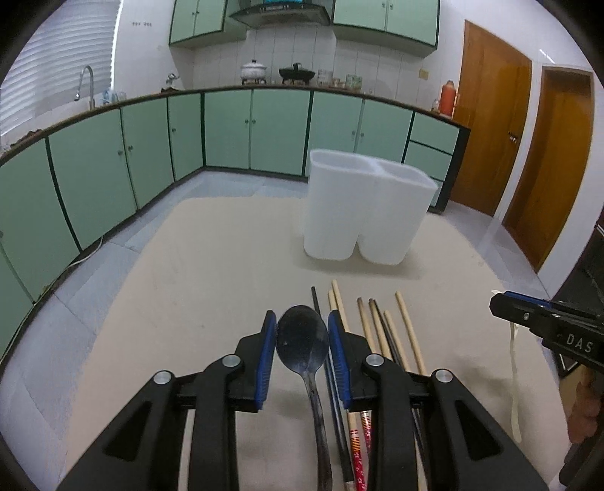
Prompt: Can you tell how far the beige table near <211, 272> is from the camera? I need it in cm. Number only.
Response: 25.7

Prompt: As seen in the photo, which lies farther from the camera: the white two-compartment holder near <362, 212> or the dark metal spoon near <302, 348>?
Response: white two-compartment holder

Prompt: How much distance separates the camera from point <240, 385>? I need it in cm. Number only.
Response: 6.6

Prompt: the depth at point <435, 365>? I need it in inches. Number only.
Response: 7.3

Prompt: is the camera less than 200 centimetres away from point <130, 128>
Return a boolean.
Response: true

